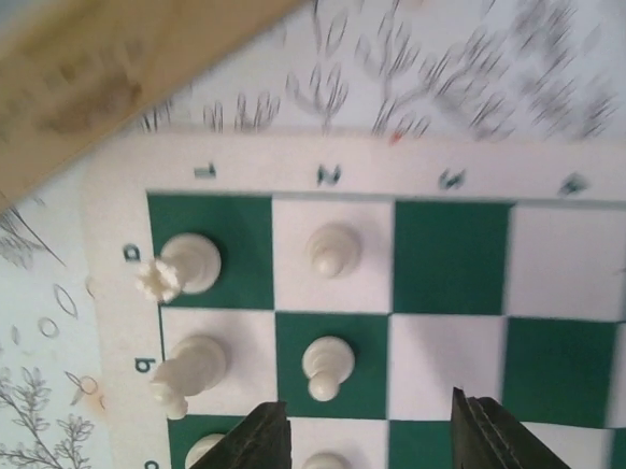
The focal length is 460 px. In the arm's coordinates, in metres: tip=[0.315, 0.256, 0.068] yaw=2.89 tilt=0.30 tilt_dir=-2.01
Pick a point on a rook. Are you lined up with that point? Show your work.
Rook: at (182, 265)
Going straight down, the gripper lands at: (372, 341)
Gap right in the picture ≈ -0.051 m
Gap up in the picture ≈ 0.029 m
Picture right, in the arm's axes = (cos(yaw), sin(yaw)) = (cos(2.89), sin(2.89)) = (-0.969, 0.249)
Picture up, in the arm's axes = (-sin(yaw), cos(yaw)) = (-0.249, -0.969)
Move = gap right × picture right + gap up × picture up = -0.051 × (-0.969, 0.249) + 0.029 × (-0.249, -0.969) = (0.042, -0.041) m
Target = tip + move = (0.315, 0.256) + (0.042, -0.041) = (0.357, 0.215) m
Distance to move = √(0.042² + (-0.041)²) = 0.059 m
Lined up (within 0.02 m)? 0.059 ≥ 0.02, so no
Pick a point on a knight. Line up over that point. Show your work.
Knight: at (186, 371)
Going straight down, the gripper lands at: (372, 341)
Gap right in the picture ≈ -0.053 m
Gap up in the picture ≈ -0.002 m
Picture right, in the arm's axes = (cos(yaw), sin(yaw)) = (cos(2.89), sin(2.89)) = (-0.969, 0.249)
Picture up, in the arm's axes = (-sin(yaw), cos(yaw)) = (-0.249, -0.969)
Move = gap right × picture right + gap up × picture up = -0.053 × (-0.969, 0.249) + (-0.002) × (-0.249, -0.969) = (0.052, -0.011) m
Target = tip + move = (0.315, 0.256) + (0.052, -0.011) = (0.367, 0.245) m
Distance to move = √(0.052² + (-0.011)²) = 0.053 m
Already lined up (within 0.02 m)? 0.053 ≥ 0.02, so no
